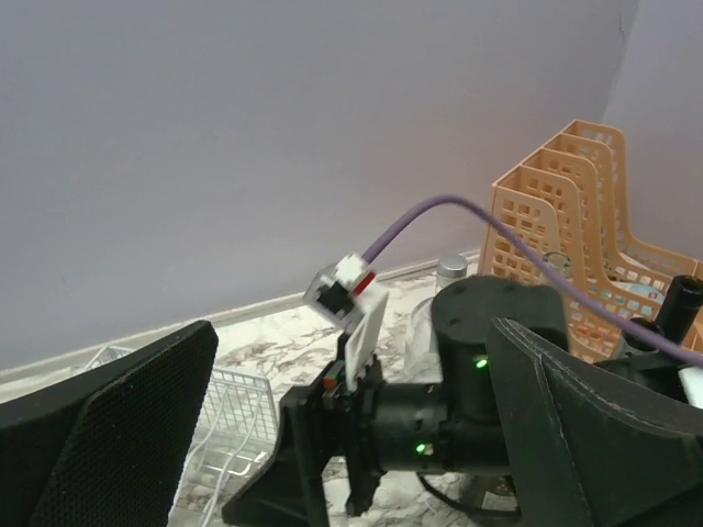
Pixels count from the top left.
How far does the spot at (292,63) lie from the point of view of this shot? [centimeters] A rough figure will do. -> ~64 centimeters.
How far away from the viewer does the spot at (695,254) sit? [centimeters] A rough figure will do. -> ~80 centimeters.
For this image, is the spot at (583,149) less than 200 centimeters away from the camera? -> Yes.
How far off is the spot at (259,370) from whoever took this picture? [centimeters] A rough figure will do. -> ~72 centimeters.
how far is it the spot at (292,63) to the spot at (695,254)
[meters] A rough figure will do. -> ~0.74 meters.
